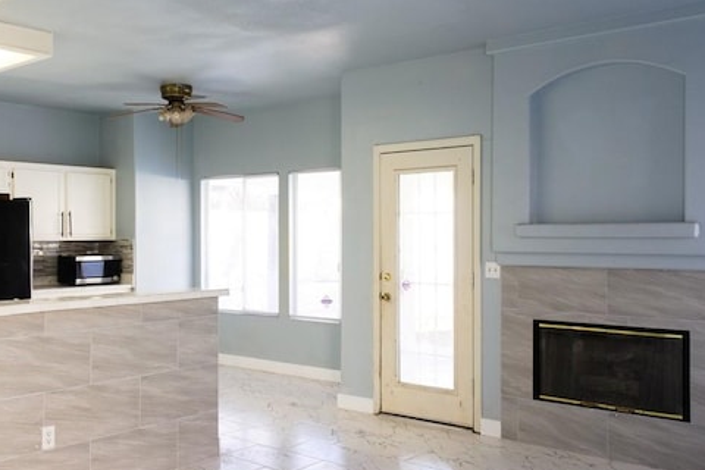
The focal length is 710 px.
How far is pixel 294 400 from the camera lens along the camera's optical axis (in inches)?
239

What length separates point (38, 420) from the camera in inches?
141

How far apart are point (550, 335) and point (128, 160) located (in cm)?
472

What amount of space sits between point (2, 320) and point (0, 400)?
0.39m

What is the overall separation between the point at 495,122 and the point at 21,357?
11.0 ft

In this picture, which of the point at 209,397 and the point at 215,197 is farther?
the point at 215,197

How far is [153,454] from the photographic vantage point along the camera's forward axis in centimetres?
414

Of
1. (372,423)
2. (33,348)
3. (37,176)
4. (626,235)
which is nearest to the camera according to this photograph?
(33,348)

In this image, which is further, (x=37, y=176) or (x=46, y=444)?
(x=37, y=176)

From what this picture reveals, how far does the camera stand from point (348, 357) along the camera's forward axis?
19.2 ft

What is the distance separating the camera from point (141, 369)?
161 inches

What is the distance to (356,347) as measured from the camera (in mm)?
5800

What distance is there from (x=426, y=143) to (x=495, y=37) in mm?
927

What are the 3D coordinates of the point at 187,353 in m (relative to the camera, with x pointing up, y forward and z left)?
(-0.73, 4.36, 1.02)

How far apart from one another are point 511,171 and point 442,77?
93cm

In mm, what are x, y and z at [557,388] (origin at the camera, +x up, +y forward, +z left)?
(-1016, 4774, -1353)

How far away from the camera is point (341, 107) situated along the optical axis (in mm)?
6214

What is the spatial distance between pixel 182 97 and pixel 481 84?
8.19 ft

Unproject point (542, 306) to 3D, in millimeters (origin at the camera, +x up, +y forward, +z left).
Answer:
(-476, 4818, -1267)

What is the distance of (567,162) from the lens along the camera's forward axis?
189 inches

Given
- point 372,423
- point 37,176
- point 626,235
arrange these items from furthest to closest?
point 37,176, point 372,423, point 626,235

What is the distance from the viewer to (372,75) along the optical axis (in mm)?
5695

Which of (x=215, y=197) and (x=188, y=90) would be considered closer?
(x=188, y=90)
